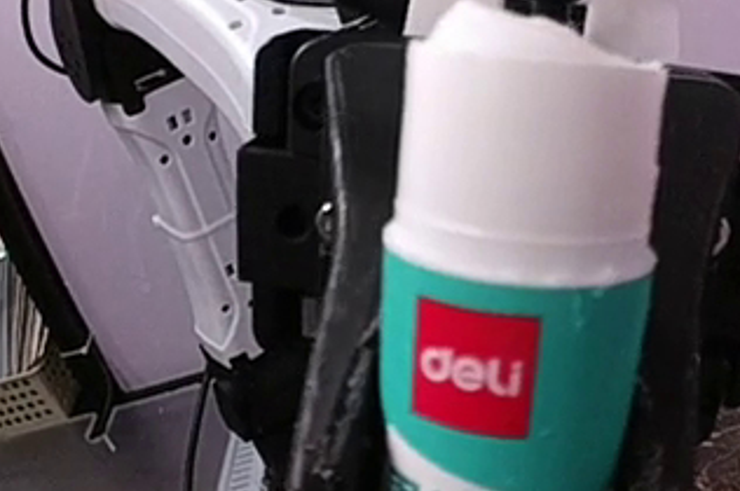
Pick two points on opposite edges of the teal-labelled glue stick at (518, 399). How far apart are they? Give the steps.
Physical span ≈ 2.1 cm
Endpoints: (383, 390), (628, 408)
Span in pixels = √((628 − 383)² + (408 − 390)²) = 246 px
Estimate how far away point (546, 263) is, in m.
0.059
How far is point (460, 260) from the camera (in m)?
0.060
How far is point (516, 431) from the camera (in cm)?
6.2
